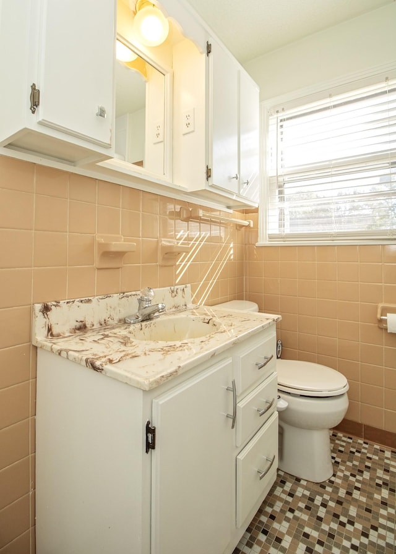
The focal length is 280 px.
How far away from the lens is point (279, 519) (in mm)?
1189

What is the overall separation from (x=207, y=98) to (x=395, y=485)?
209cm

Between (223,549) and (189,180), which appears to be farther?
(189,180)

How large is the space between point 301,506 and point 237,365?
32.0 inches

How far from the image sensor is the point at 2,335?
2.82ft

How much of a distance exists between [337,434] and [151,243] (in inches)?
65.5

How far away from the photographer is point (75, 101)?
80cm

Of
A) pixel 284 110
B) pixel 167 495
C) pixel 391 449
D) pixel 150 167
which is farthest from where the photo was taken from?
pixel 284 110

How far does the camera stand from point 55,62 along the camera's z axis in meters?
0.75

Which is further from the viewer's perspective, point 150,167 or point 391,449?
point 391,449

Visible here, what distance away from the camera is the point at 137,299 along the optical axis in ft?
4.14

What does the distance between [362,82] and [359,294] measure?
130cm

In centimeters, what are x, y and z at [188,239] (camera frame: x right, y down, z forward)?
(-5, -21, 161)

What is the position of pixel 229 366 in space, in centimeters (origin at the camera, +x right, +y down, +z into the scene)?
(11, 30, 96)

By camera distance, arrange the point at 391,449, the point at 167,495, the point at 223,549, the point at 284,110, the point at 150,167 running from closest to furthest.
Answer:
the point at 167,495, the point at 223,549, the point at 150,167, the point at 391,449, the point at 284,110

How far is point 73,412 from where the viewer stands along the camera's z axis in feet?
2.63

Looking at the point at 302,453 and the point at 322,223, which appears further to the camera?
the point at 322,223

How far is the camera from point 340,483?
54.6 inches

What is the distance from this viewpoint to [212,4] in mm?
1602

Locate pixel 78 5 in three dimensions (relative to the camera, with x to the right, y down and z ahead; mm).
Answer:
(-336, -767, 800)

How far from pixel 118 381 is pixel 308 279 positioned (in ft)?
5.19

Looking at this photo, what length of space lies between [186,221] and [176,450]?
115 centimetres

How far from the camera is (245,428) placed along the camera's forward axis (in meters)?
1.04
